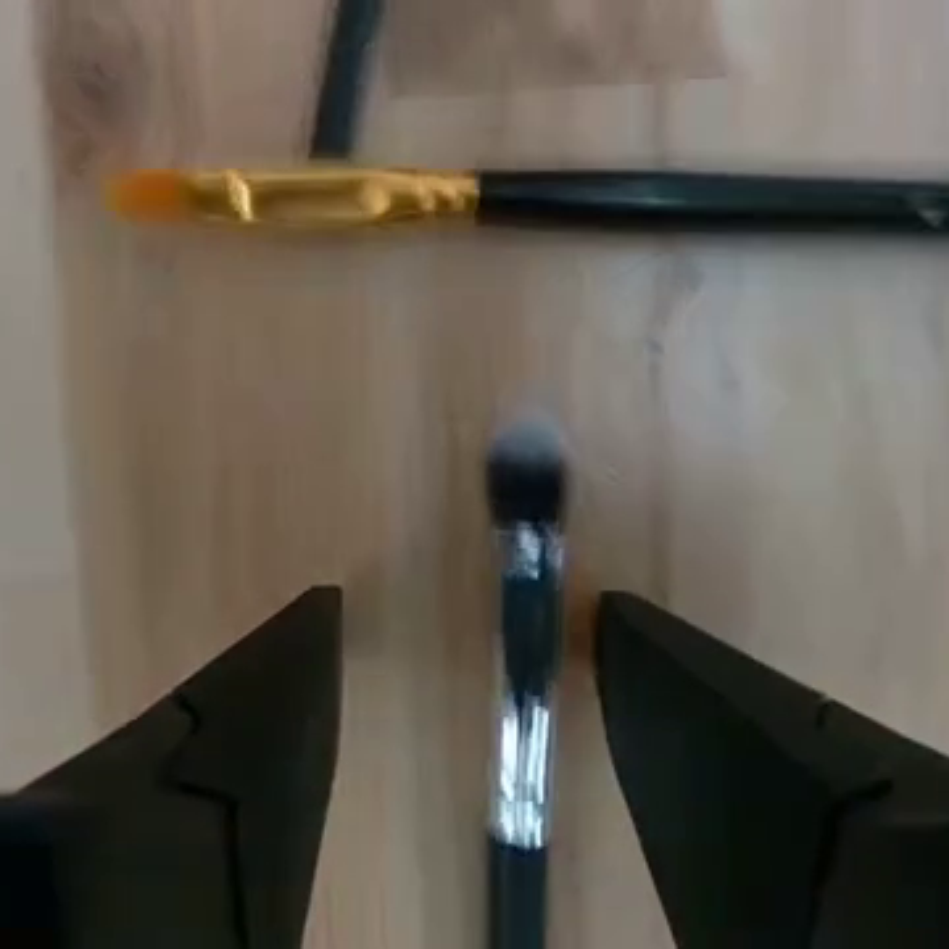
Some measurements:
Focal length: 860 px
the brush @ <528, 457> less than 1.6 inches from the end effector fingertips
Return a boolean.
True
